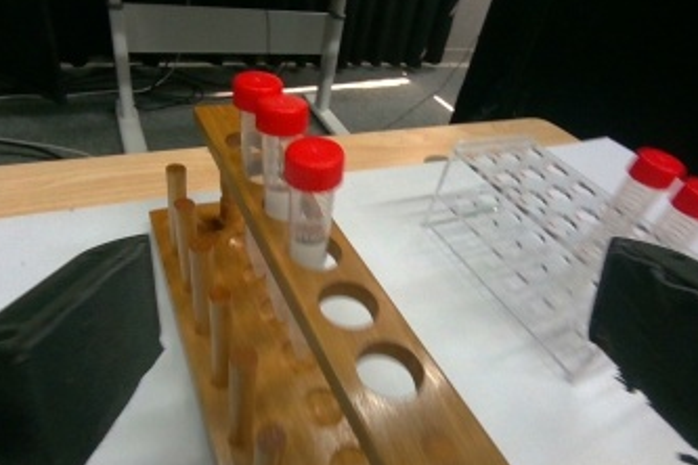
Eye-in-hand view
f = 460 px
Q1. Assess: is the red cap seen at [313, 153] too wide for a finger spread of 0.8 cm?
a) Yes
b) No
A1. a

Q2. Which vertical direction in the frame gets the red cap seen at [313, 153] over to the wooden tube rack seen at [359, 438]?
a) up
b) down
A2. b

